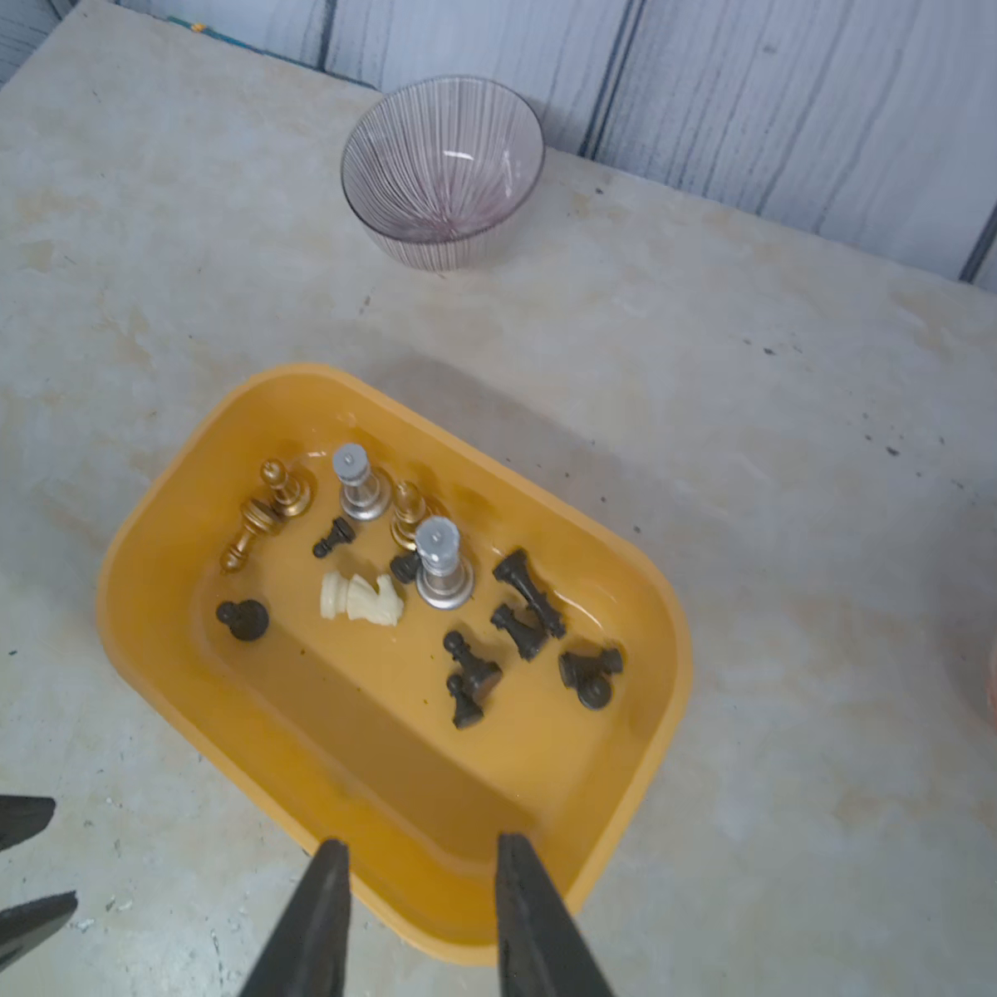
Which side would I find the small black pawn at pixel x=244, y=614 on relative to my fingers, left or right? Left.
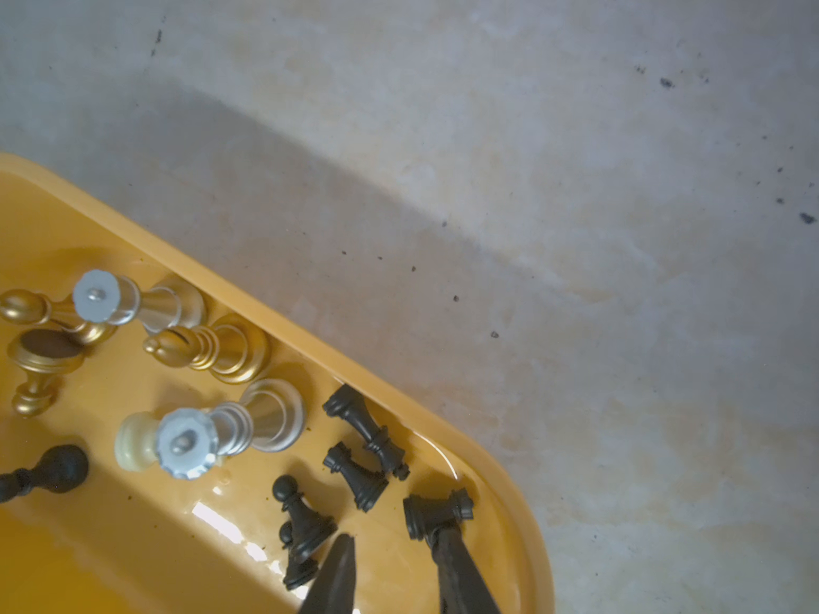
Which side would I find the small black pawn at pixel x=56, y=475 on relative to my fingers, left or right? Left.
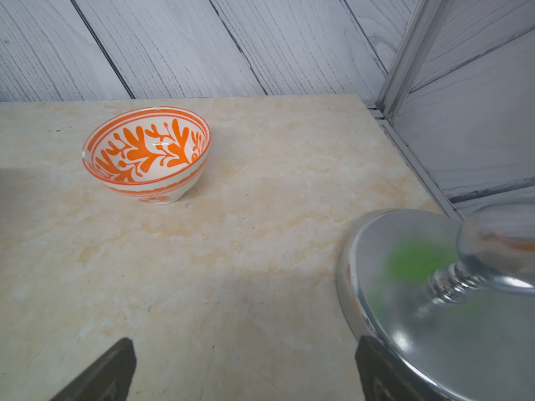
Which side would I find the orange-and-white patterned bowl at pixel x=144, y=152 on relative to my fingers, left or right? Left.
